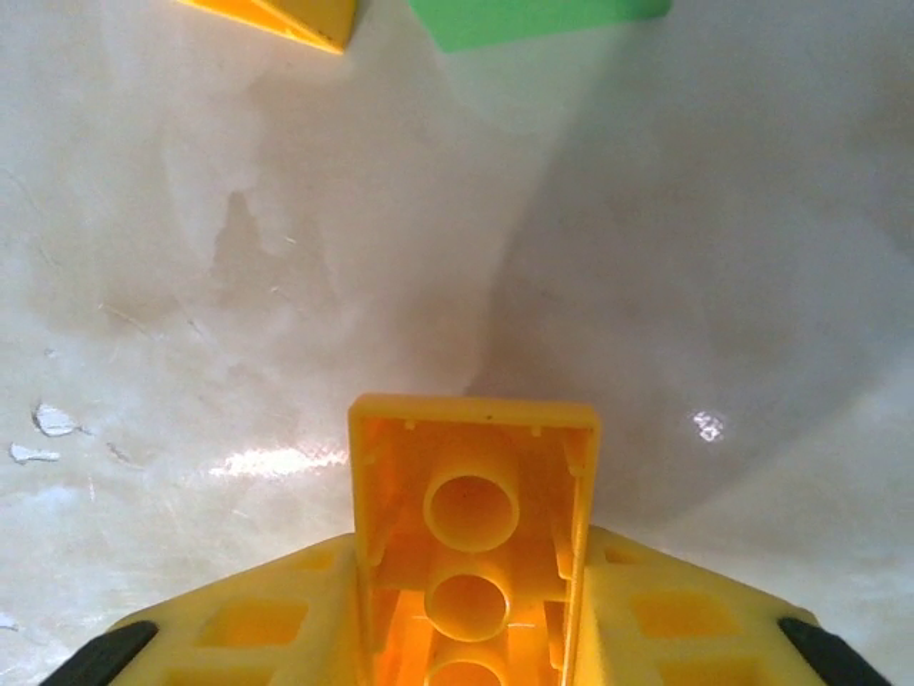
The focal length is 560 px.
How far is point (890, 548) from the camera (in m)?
0.094
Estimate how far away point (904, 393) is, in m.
0.086
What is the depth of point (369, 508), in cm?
7.7
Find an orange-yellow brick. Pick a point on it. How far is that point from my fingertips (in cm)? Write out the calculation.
Where the fingertips would meet: pixel (461, 561), depth ≈ 9.3 cm
Orange-yellow brick: pixel (473, 503), depth ≈ 7.9 cm
Forward = object depth - fingertip depth = 7.9 - 9.3 = -1.4 cm
Right of the fingertips ≈ 0.2 cm
Down from the fingertips ≈ -1.4 cm
Distance = √(forward² + right² + down²) = √((-1.4)² + 0.2² + (-1.4)²) = 2.0 cm
